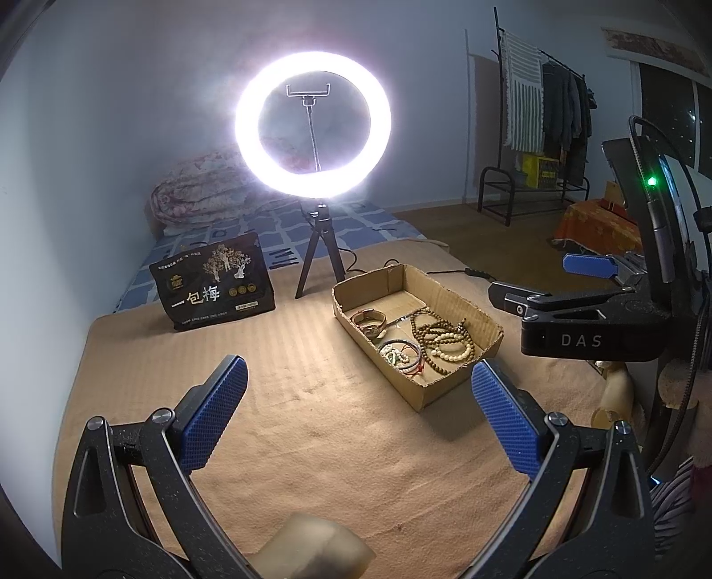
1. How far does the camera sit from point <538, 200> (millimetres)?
Roughly 2246 millimetres from the viewpoint.
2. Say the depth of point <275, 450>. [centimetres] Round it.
29 centimetres.
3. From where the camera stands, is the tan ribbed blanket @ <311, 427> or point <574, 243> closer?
The tan ribbed blanket @ <311, 427> is nearer the lens.
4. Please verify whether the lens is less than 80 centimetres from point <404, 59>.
no
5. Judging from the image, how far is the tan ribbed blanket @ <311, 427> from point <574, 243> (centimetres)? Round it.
Just about 175 centimetres.
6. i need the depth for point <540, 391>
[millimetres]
323 millimetres, roughly.
